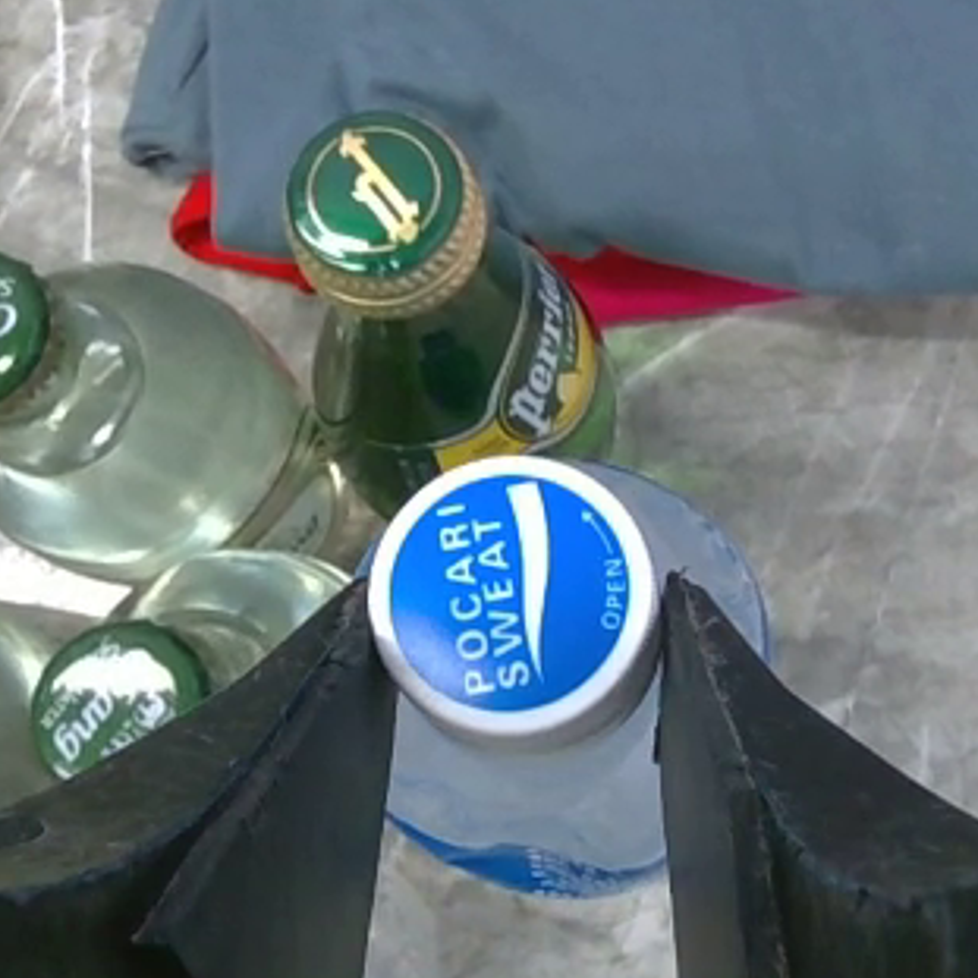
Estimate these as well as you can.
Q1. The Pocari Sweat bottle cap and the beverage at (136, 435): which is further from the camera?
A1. The beverage.

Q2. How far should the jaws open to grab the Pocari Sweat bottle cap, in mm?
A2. 30 mm.

